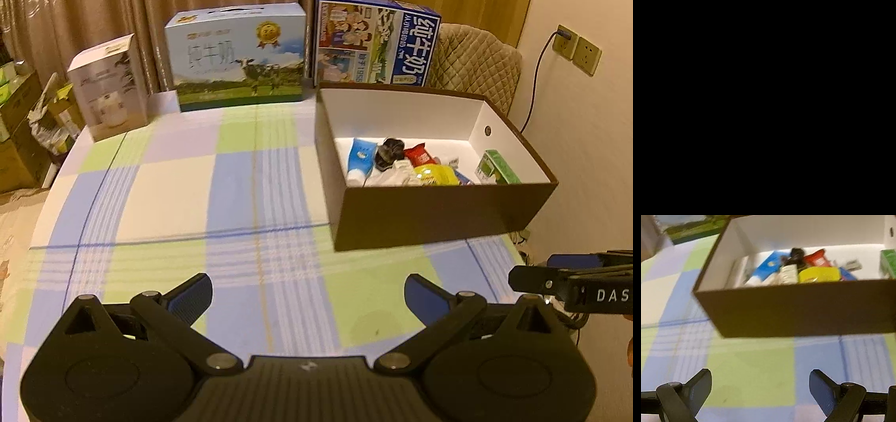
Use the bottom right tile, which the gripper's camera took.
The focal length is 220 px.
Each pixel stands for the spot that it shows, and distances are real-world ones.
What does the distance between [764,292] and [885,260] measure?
0.23 m

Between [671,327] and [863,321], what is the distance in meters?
0.37

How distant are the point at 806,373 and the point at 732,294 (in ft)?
0.51

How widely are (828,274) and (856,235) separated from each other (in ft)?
0.52

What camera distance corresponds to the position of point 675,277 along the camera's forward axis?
0.55 meters

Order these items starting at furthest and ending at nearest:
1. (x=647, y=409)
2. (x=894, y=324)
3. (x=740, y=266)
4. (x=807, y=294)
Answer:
(x=740, y=266) > (x=894, y=324) > (x=807, y=294) > (x=647, y=409)

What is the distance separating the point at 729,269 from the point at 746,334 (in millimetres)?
145

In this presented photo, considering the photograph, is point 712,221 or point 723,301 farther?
point 712,221

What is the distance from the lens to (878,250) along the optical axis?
443mm

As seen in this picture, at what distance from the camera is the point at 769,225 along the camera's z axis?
461mm

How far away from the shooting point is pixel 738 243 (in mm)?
490

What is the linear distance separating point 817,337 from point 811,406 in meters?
0.11

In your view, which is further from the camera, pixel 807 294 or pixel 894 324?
pixel 894 324

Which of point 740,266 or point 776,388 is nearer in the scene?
point 776,388

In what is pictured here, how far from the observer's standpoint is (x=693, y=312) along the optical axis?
0.45 meters

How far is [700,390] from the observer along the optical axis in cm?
10.7

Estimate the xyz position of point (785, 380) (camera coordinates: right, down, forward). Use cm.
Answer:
(2.6, 9.1, 31.8)

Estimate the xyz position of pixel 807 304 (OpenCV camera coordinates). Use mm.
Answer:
(52, -18, 292)

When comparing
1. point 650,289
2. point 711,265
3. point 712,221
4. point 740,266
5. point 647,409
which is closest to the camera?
point 647,409

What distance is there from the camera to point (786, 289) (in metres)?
0.27

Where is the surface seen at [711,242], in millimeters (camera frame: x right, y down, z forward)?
(-167, -223, 617)

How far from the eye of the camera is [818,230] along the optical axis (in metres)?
0.45

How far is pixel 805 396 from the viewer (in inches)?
11.67
